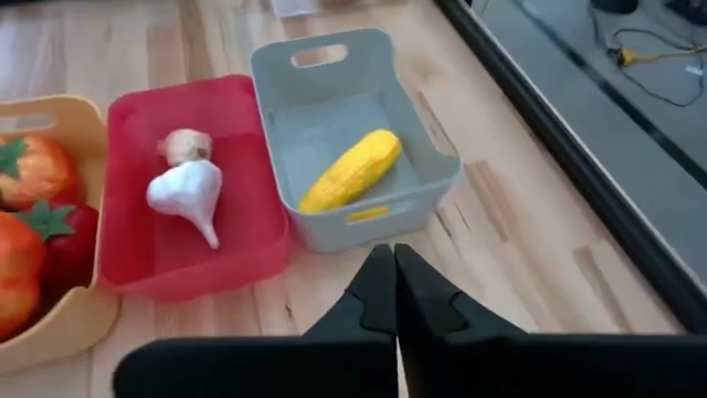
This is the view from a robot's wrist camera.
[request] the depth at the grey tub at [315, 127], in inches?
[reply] 15 in
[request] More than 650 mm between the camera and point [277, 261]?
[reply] no
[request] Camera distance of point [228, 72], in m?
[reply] 0.43 m
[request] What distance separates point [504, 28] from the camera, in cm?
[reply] 197 cm
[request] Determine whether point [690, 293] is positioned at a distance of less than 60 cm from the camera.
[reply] yes
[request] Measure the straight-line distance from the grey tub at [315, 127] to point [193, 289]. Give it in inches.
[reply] 8 in
